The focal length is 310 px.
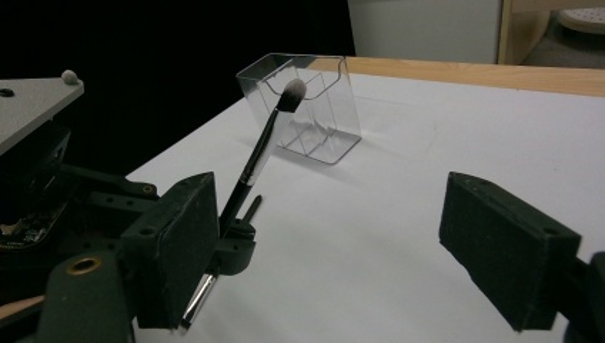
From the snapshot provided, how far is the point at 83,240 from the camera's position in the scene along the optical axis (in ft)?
0.485

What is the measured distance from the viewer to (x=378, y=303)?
0.219 metres

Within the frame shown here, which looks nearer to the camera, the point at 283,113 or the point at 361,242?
the point at 283,113

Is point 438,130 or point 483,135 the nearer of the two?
point 483,135

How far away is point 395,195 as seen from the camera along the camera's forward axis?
0.289 metres

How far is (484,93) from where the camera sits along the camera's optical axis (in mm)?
364

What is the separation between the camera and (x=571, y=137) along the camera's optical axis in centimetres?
27.8

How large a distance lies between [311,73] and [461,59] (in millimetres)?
1328

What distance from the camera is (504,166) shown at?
277 millimetres

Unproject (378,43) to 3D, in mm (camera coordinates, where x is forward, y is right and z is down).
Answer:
(1600, 397, -658)

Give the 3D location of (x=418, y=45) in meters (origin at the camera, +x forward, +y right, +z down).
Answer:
(1.484, 0.561, -0.605)

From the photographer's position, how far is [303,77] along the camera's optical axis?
0.360m

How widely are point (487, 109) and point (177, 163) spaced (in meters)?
0.411

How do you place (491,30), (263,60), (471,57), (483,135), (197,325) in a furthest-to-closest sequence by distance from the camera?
1. (471,57)
2. (491,30)
3. (263,60)
4. (483,135)
5. (197,325)

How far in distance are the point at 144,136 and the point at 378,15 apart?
1195 mm

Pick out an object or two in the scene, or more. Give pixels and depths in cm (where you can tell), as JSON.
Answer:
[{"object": "brush", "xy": [260, 153], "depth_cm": 13.7}, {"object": "clear compartmented organiser", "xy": [321, 113]}]

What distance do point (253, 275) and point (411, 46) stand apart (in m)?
1.533

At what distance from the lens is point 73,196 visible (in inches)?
6.20
